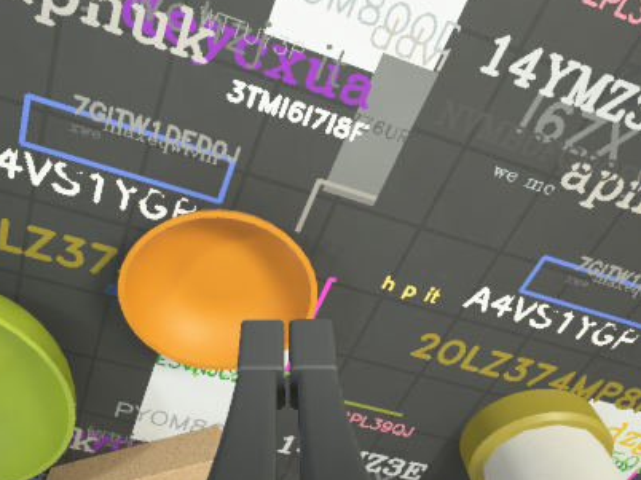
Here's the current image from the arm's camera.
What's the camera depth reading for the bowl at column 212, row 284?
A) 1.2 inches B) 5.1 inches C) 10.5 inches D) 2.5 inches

C) 10.5 inches

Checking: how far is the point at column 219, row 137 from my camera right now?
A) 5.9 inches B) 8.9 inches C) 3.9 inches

B) 8.9 inches

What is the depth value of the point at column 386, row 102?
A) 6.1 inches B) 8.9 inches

B) 8.9 inches

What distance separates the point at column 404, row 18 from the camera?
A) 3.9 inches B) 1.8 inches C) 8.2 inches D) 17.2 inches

C) 8.2 inches

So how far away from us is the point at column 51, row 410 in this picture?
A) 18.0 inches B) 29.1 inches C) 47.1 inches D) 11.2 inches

D) 11.2 inches

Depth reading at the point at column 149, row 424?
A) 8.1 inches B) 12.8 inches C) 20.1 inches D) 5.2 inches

B) 12.8 inches

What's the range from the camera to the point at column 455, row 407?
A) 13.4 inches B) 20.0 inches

A) 13.4 inches

